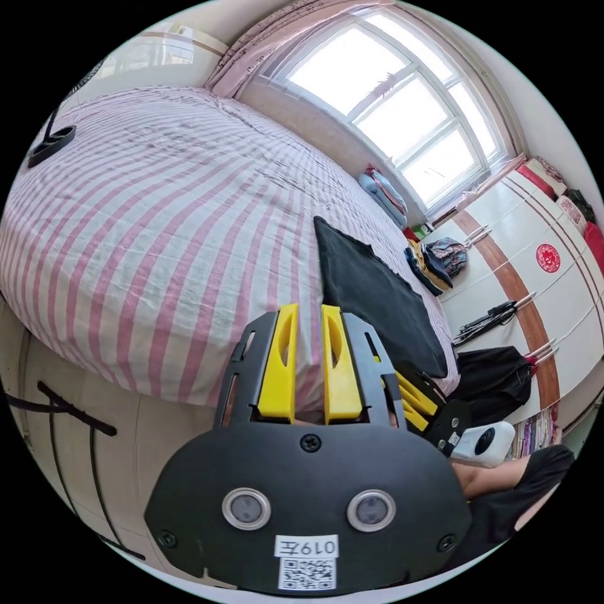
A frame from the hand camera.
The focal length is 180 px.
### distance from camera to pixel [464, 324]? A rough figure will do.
Somewhere near 197cm.

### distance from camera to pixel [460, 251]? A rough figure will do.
Somewhere near 211cm.

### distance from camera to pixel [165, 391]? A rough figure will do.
Somewhere near 23cm.

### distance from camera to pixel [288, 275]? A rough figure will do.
Somewhere near 38cm.

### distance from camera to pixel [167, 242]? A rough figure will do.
Somewhere near 22cm.

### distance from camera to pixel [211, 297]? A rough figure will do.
Somewhere near 24cm.

